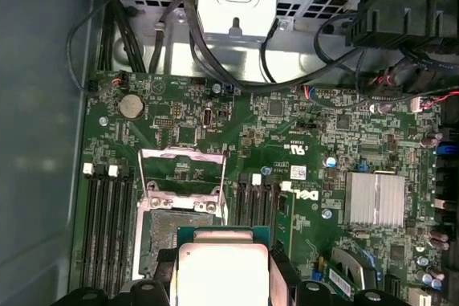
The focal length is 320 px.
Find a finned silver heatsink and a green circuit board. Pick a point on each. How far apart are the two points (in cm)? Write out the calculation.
Finned silver heatsink: at (375, 196), depth ≈ 25.8 cm
Green circuit board: at (276, 136), depth ≈ 27.1 cm
Difference across the image ≈ 9.2 cm
Depth difference = 27.1 - 25.8 = 1.3 cm
Distance = √(difference across the image² + depth difference²) = √(9.2² + 1.3²) = 9.3 cm
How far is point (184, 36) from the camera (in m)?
0.29
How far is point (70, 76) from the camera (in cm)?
24.4
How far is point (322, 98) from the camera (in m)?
0.27
